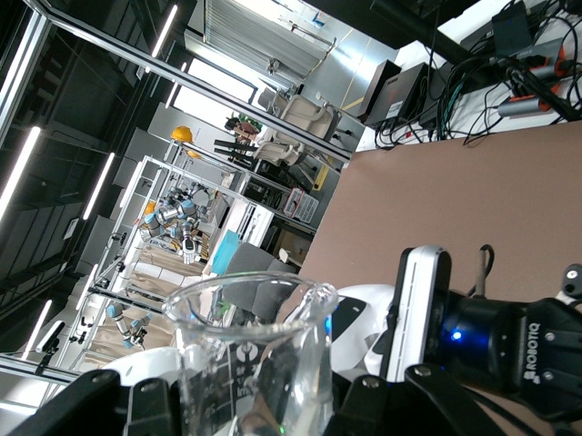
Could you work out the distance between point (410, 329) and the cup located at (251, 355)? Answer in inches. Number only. 8.0
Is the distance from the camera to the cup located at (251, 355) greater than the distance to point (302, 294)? no
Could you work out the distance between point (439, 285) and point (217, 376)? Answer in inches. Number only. 8.6
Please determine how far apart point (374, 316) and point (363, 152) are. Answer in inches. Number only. 42.0
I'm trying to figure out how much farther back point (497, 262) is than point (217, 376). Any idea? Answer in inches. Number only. 19.8
